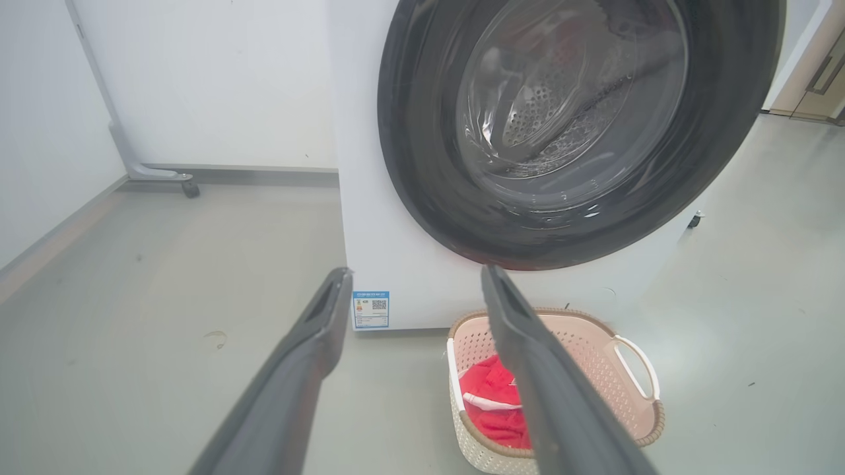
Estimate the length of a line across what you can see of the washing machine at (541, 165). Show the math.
True span ~ 53.2 cm
Endpoints: (338, 165), (725, 165)
Span in pixels = 725 - 338 = 387 px
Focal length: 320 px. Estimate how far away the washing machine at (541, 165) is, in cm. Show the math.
Depth = focal length * true span / span in pixels = 320 * 53.2 / 387 = 44.0 cm
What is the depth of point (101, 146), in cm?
96.8
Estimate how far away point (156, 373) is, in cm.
60.6
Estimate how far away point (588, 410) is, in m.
0.059
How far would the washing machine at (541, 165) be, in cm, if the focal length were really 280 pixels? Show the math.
Depth = focal length * true span / span in pixels = 280 * 53.2 / 387 = 38.5 cm
